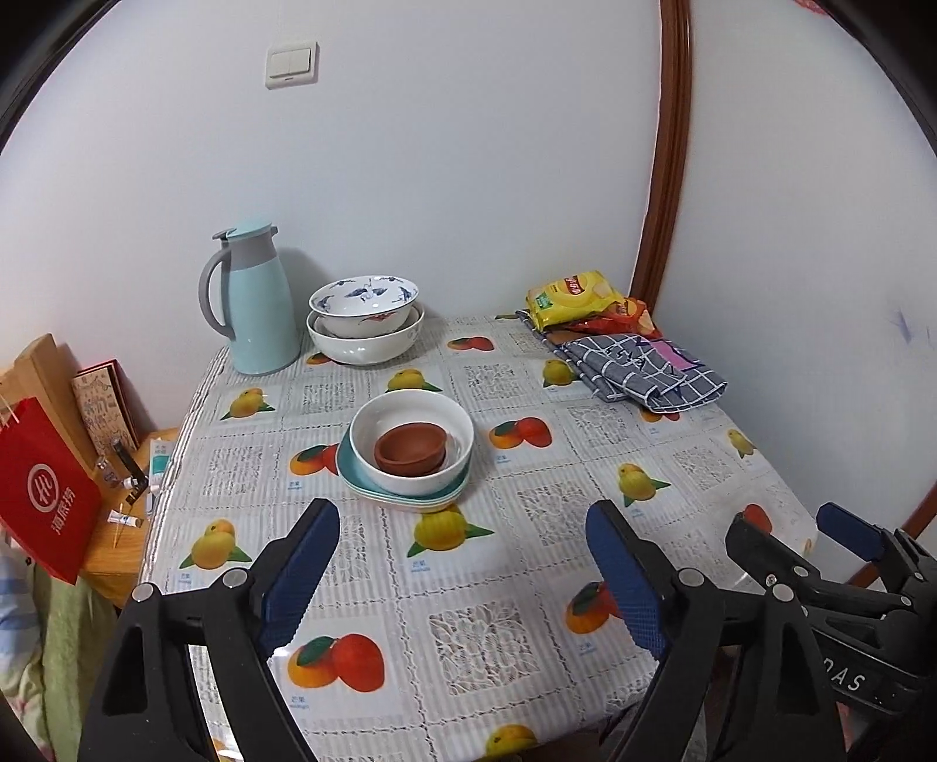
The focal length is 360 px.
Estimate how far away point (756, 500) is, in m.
0.369
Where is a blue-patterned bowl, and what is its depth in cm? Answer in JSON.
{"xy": [363, 298], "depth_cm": 62.2}
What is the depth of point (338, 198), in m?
0.530
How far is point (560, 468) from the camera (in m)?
0.422
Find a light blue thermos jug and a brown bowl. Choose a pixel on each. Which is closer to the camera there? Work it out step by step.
Light blue thermos jug: pixel (257, 305), depth ≈ 46.5 cm
Brown bowl: pixel (410, 449), depth ≈ 35.0 cm
Compare the depths: 35.0 < 46.5
Closer: brown bowl
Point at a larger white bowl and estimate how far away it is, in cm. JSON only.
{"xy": [366, 346], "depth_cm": 50.3}
